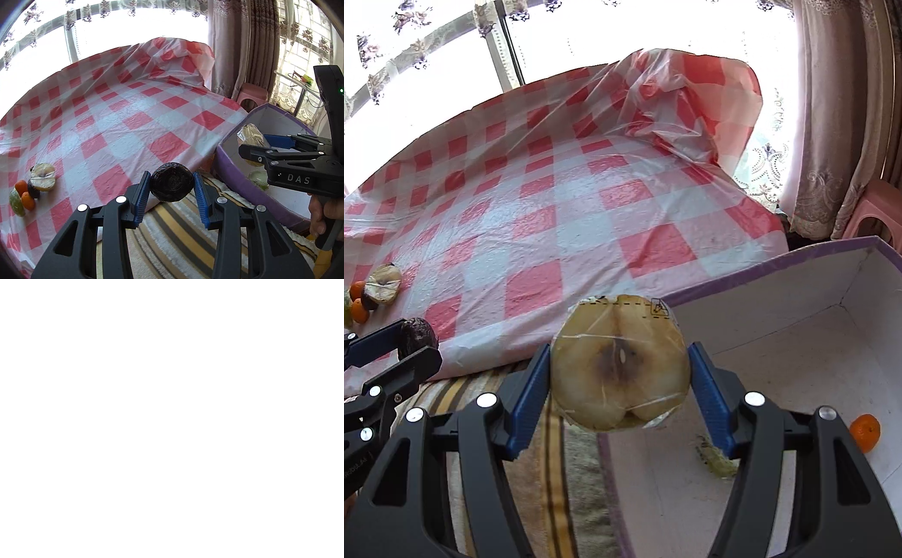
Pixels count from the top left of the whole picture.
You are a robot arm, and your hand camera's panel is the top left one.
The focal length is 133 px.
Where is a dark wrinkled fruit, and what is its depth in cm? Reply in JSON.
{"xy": [172, 182], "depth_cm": 11.3}
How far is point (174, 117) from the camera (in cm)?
28.6
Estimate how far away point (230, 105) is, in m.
0.316
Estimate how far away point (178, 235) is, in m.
0.117
